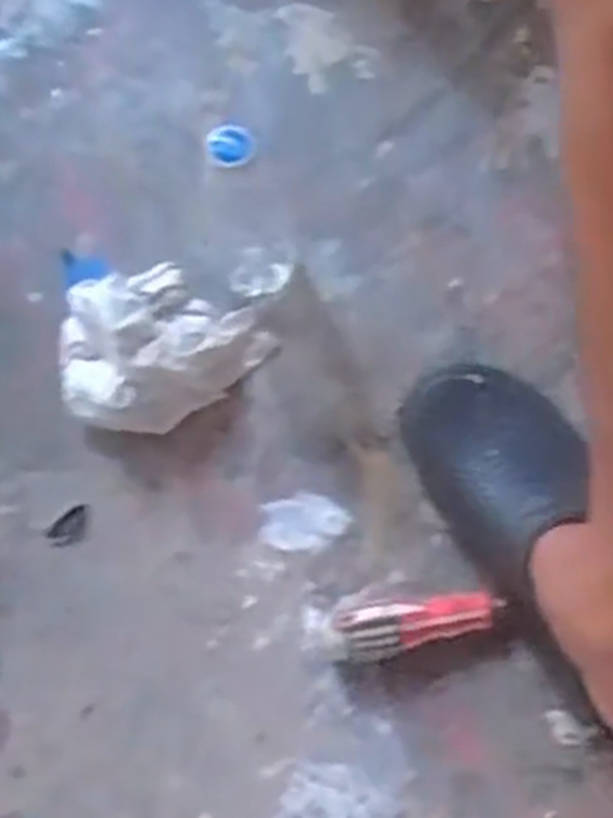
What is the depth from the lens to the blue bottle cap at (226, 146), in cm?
64.3
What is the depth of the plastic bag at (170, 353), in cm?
74.1
